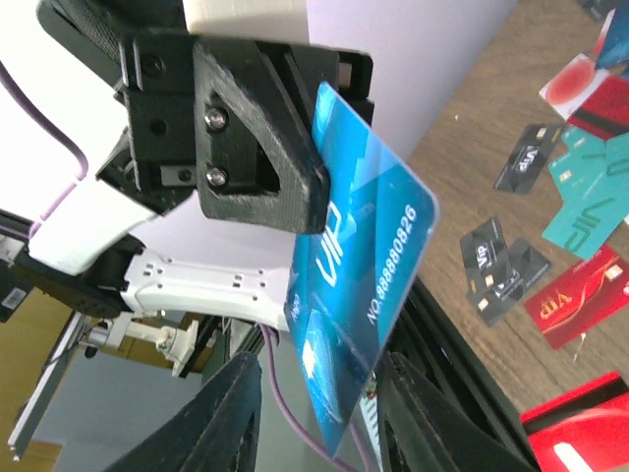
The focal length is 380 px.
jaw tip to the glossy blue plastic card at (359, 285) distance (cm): 3
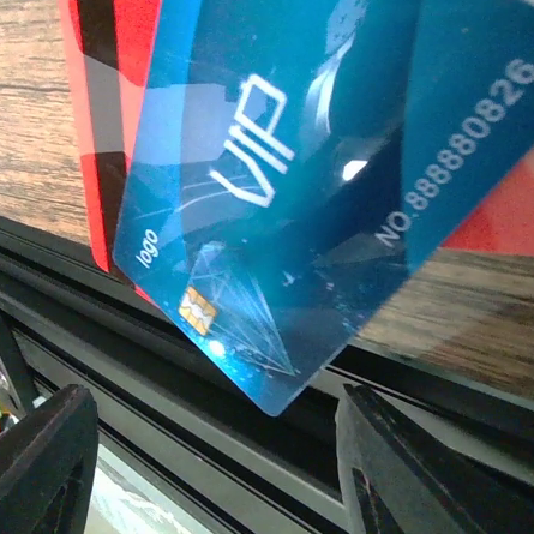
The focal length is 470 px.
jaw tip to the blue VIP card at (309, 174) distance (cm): 5
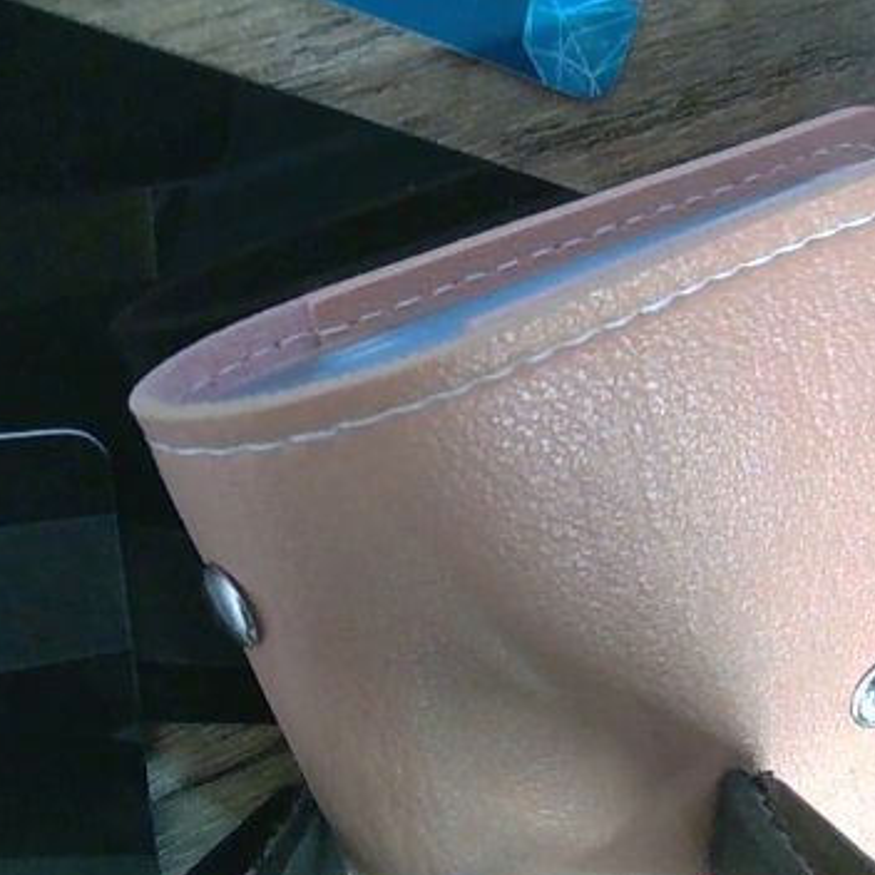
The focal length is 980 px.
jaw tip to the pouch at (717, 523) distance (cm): 4
